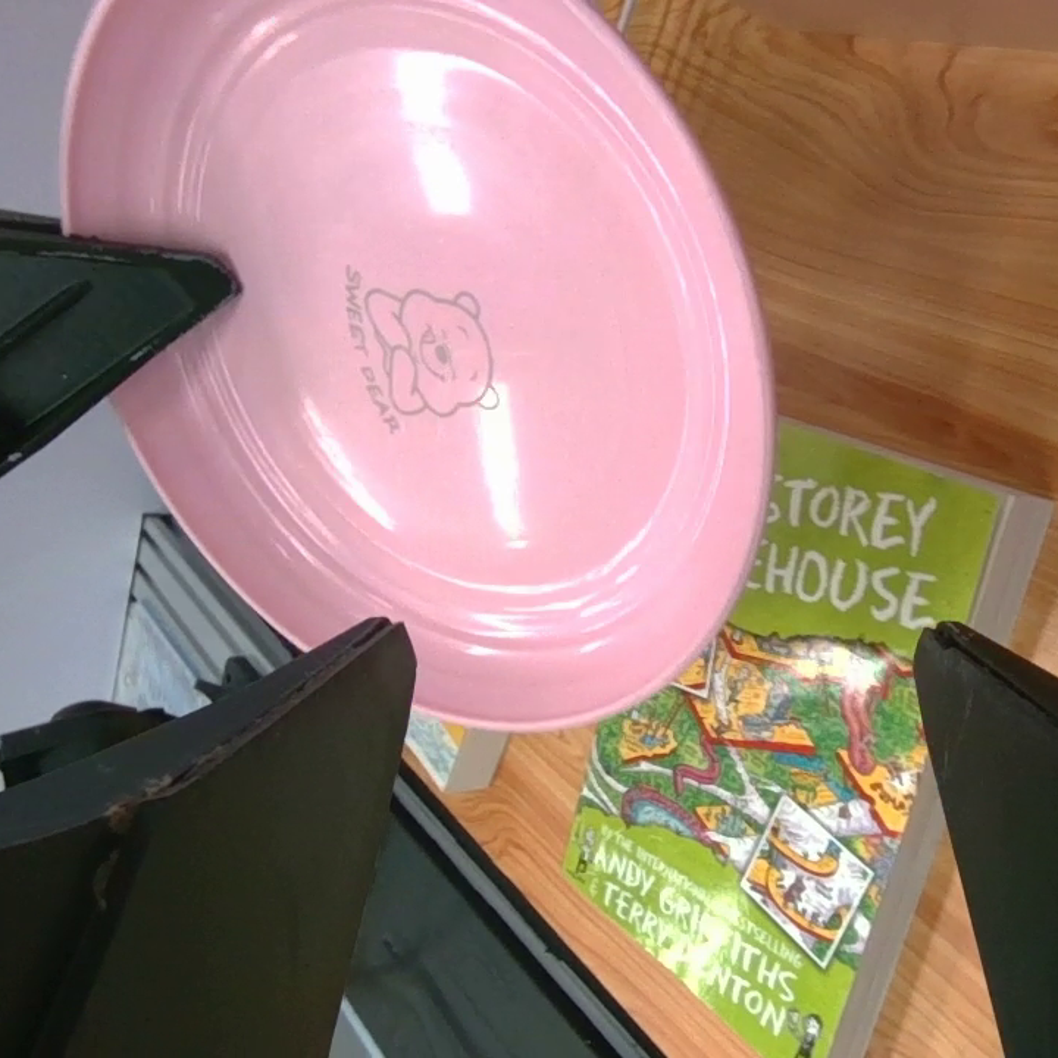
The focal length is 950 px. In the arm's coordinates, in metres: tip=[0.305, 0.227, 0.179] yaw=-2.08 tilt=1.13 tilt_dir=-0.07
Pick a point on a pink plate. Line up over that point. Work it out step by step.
Pink plate: pixel (463, 332)
Going straight down, the gripper lands at: (1048, 618)
Offset right in the picture: about -0.083 m
Offset up in the picture: about 0.069 m
Picture right, in the arm's axes = (cos(yaw), sin(yaw)) = (cos(-2.08), sin(-2.08)) = (-0.487, -0.873)
Picture up, in the arm's axes = (-sin(yaw), cos(yaw)) = (0.873, -0.487)
Move = offset right * picture right + offset up * picture up = -0.083 * (-0.487, -0.873) + 0.069 * (0.873, -0.487) = (0.101, 0.039) m
Target = tip + move = (0.305, 0.227) + (0.101, 0.039) = (0.406, 0.266) m
Distance to move = sqrt(0.101^2 + 0.039^2) = 0.108 m
Already lined up (within 0.02 m)? 0.108 >= 0.02, so no
